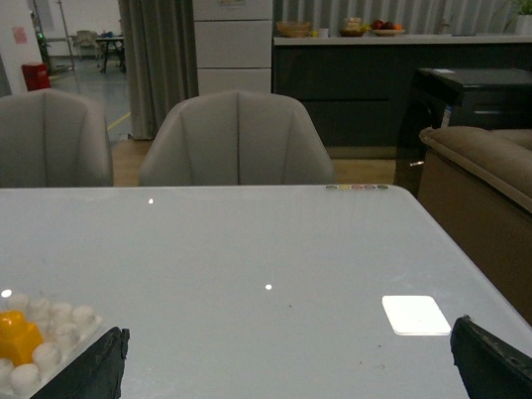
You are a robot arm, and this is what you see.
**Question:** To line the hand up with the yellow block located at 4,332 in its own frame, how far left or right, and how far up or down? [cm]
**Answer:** 25.2 centimetres left, then 21.2 centimetres down.

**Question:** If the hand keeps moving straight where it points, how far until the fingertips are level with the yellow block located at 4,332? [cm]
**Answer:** ~22.6 centimetres.

